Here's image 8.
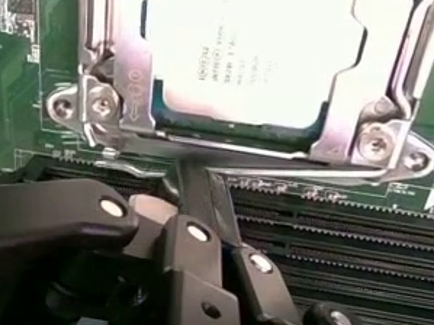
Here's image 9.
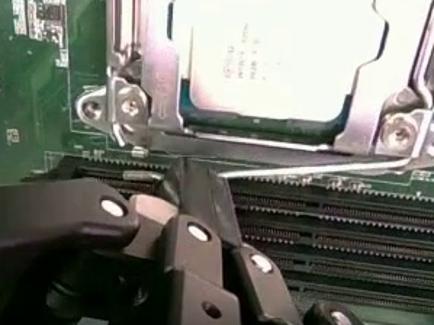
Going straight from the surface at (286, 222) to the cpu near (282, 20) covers 2.3 in.
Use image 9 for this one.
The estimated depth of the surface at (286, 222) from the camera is 6.8 in.
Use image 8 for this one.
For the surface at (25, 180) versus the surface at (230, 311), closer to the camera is the surface at (230, 311).
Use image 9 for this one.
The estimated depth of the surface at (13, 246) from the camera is 3.6 in.
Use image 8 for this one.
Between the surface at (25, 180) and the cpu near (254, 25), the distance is 2.8 in.
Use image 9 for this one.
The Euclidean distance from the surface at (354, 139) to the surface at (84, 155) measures 3.0 in.
